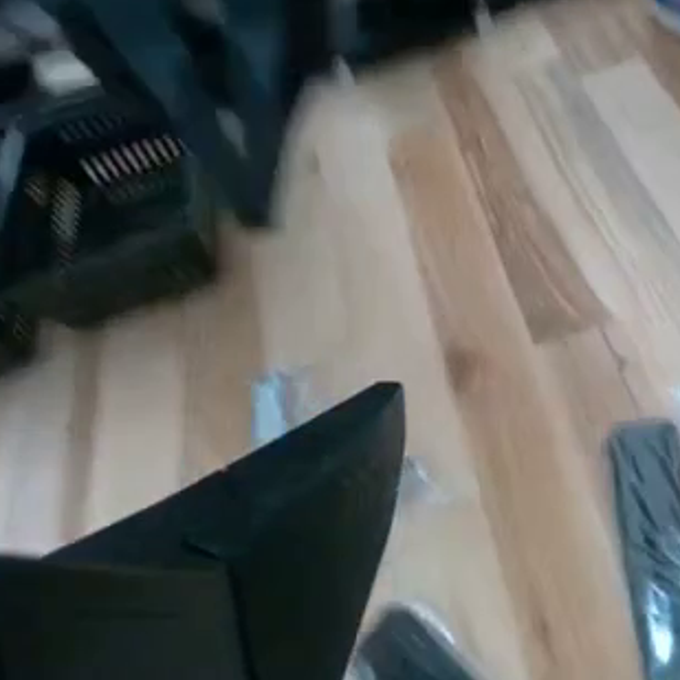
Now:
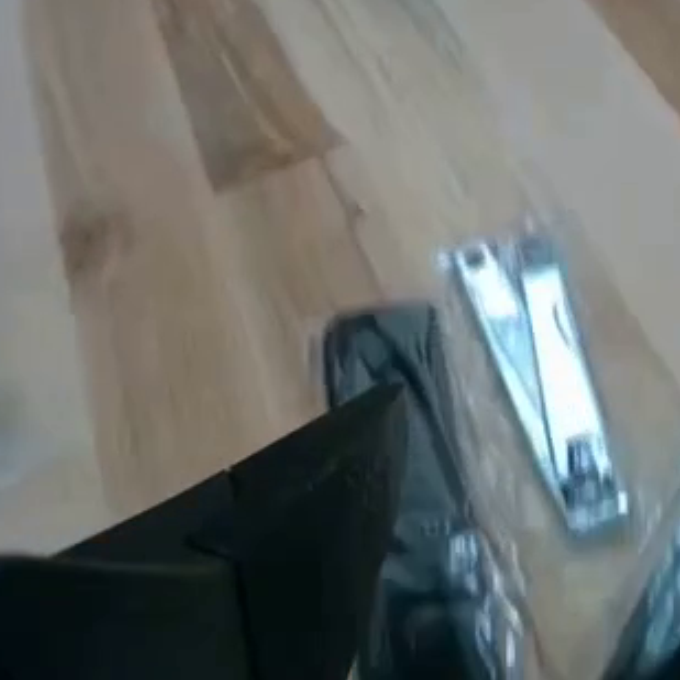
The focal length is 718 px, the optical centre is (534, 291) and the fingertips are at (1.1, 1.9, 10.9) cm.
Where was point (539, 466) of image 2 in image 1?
out of view
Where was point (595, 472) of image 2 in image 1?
out of view
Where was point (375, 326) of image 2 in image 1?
[639, 434]
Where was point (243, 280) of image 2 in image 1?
[556, 400]
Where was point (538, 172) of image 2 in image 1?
out of view
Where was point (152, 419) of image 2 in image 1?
[510, 481]
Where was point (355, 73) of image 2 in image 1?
[618, 271]
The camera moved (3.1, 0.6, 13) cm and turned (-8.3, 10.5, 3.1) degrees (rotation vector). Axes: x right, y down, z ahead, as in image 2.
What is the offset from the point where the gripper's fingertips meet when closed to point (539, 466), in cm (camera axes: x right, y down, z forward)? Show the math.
Same point in image 1: out of view, so can't triangulate
Estimated depth ≈ 16.2 cm
Right of the camera = (x - centre x) × depth / focal length = (539 - 534) × 16.2 / 718 = 0.1 cm
Down from the camera = (y - centre y) × depth / focal length = (466 - 291) × 16.2 / 718 = 3.9 cm
Offset = (right, down, depth) - fingertips = (0.1, 3.9, 16.2) - (1.1, 1.9, 10.9) = (-1.0, 2.0, 5.3) cm
Would closing now pinch that exact spot? no
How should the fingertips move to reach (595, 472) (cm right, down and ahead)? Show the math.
Same point in image 1: out of view, so can't triangulate
Estimated depth ≈ 16.1 cm
Right of the camera = (x - centre x) × depth / focal length = (595 - 534) × 16.1 / 718 = 1.4 cm
Down from the camera = (y - centre y) × depth / focal length = (472 - 291) × 16.1 / 718 = 4.1 cm
Offset = (right, down, depth) - fingertips = (1.4, 4.1, 16.1) - (1.1, 1.9, 10.9) = (0.3, 2.2, 5.2) cm
Would closing now pinch that exact spot? no
